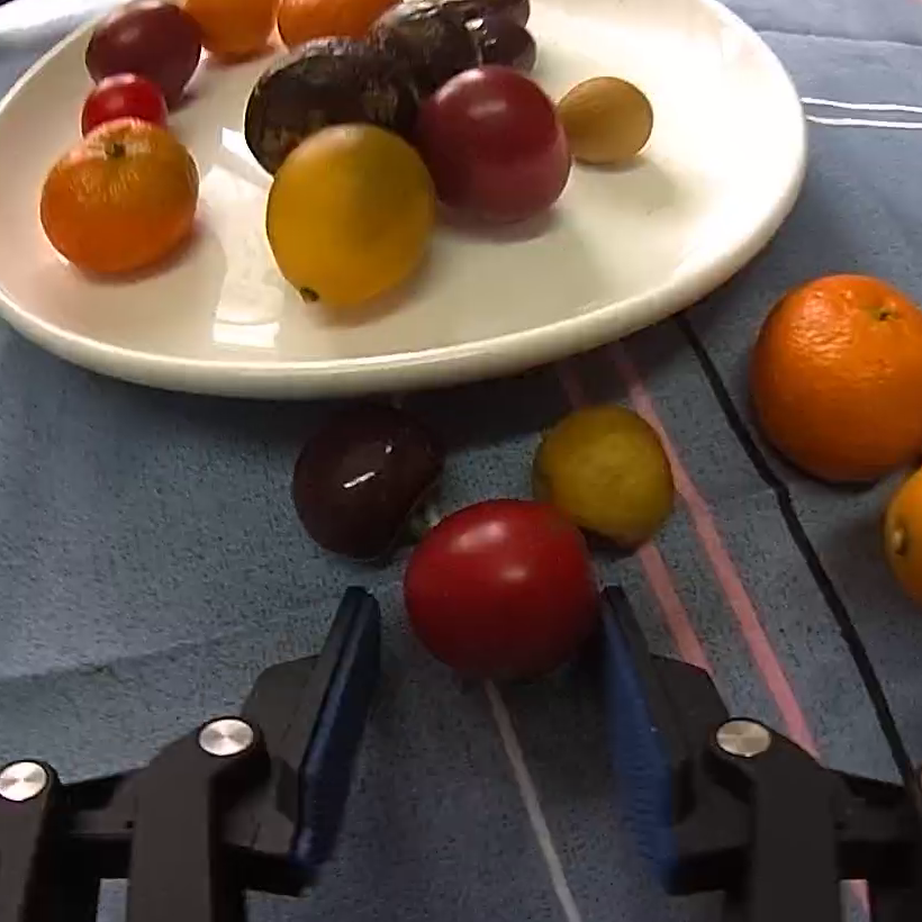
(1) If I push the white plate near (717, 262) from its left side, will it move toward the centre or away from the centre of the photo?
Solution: away from the centre
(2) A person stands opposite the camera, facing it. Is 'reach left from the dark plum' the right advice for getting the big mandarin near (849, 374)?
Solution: yes
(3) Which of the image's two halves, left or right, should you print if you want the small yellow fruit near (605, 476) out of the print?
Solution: left
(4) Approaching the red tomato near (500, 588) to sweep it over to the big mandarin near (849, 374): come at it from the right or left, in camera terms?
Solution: left
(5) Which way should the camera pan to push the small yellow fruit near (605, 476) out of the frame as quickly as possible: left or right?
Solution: left
